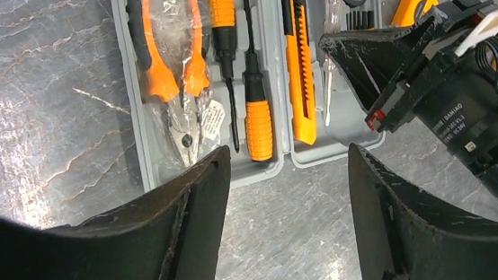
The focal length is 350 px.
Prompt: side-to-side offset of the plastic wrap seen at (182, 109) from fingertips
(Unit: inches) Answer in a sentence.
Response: The horizontal offset in the image from the tool tip to the plastic wrap seen at (182, 109) is 3.3 inches left.

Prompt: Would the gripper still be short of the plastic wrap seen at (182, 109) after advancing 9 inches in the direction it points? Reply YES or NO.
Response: NO

